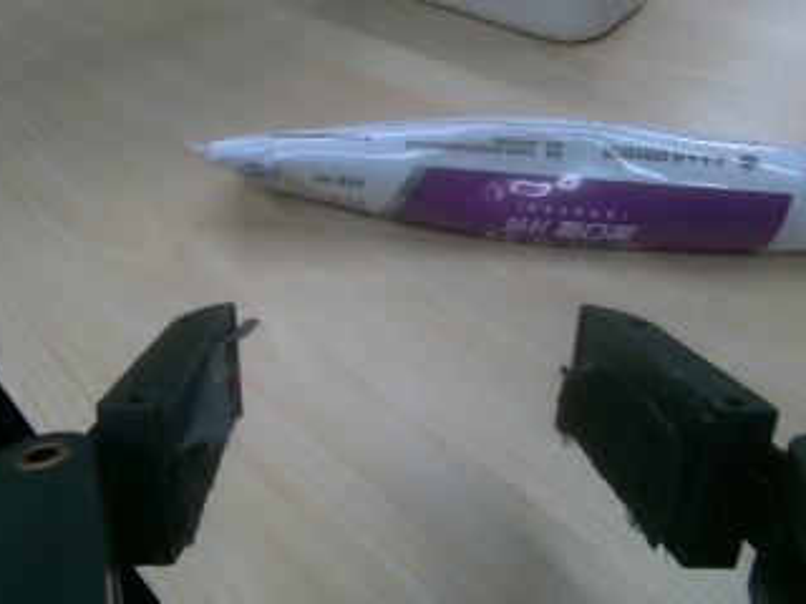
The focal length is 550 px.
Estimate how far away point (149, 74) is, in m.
0.273
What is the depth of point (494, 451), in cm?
14.0
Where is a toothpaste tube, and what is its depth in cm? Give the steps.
Location: (530, 182)
Endpoints: (540, 243), (549, 120)
Size in the image = sqrt((549 - 540)^2 + (243 - 120)^2) = 123 px
Real size: about 3.7 cm
Distance = focal length * real size / size in the image = 550 * 3.7 / 123 = 16.5 cm
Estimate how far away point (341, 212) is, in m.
0.198
